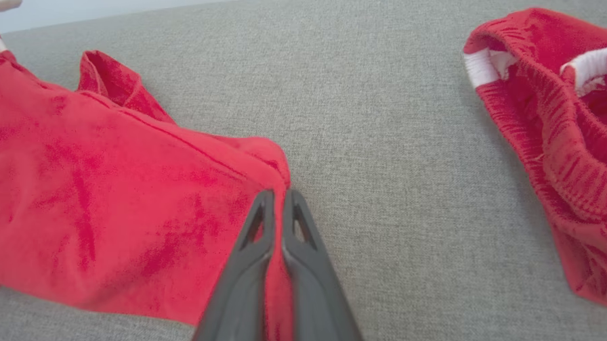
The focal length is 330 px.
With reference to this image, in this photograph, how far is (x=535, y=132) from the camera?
14.4 centimetres

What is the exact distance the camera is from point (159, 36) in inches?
11.65

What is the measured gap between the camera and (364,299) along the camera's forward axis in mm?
139

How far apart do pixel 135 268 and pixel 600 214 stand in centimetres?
17.1

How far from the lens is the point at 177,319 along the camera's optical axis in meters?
0.143

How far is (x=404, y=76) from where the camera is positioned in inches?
8.09

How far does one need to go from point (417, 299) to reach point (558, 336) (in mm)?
50

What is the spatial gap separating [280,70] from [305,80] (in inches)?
0.88

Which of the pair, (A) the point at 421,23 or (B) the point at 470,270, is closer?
(B) the point at 470,270

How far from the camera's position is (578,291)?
12.6 cm

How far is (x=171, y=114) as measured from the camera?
21.8 centimetres

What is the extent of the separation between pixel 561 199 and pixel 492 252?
3.3cm

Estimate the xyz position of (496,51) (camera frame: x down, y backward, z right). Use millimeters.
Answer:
(-57, -161, 92)

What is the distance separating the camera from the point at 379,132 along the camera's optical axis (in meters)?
0.182

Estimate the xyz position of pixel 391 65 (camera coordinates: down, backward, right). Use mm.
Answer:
(-67, -214, 56)

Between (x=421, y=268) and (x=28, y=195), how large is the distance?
7.03 inches

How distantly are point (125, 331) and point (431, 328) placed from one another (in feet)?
0.428

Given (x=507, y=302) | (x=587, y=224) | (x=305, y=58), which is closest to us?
(x=587, y=224)

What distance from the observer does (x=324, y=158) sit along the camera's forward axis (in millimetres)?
178

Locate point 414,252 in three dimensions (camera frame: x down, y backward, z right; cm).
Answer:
(3.5, -14.6, 4.7)

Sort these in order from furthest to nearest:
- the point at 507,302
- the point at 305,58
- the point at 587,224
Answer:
the point at 305,58 → the point at 507,302 → the point at 587,224

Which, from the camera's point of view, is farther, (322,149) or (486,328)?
(322,149)

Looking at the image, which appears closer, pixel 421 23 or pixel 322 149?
pixel 322 149
